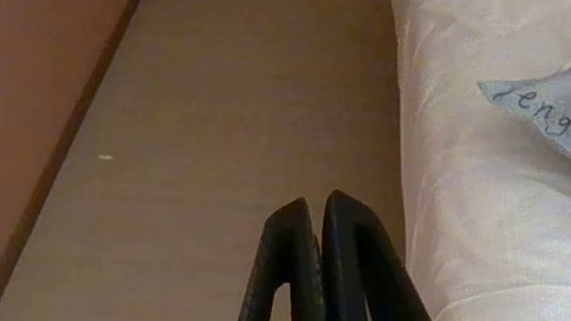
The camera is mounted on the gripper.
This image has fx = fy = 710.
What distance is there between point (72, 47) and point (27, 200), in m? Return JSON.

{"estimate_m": 0.40}

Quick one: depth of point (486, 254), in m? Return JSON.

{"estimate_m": 0.62}

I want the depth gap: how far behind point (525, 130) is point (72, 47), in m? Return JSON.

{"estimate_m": 0.87}

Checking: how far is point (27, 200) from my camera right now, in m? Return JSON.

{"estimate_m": 1.38}

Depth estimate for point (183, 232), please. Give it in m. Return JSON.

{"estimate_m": 1.40}

